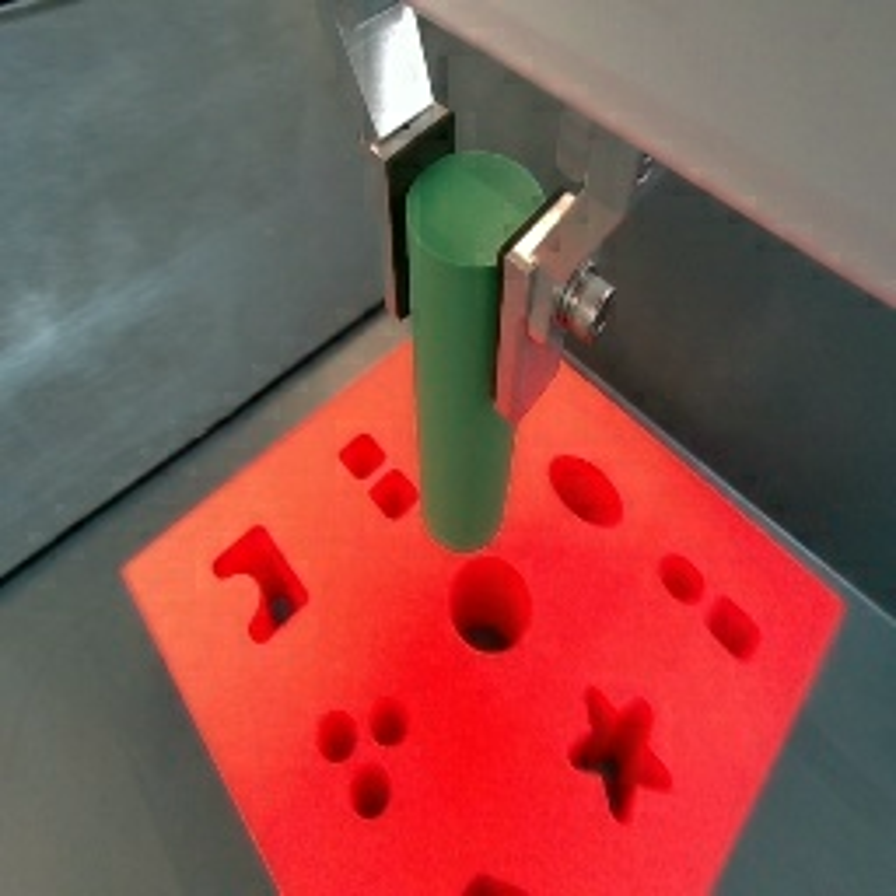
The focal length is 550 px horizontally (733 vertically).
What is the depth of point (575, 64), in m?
0.076
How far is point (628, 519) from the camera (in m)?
0.258
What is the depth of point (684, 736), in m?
0.208
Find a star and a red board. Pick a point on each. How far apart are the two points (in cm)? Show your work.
Star: at (617, 750), depth ≈ 23.0 cm
Red board: at (600, 698), depth ≈ 21.7 cm
Difference in the image plane ≈ 2.4 cm
Depth difference = 23.0 − 21.7 = 1.3 cm
Straight-line distance = √(difference in the image plane² + depth difference²) = √(2.4² + 1.3²) = 2.7 cm
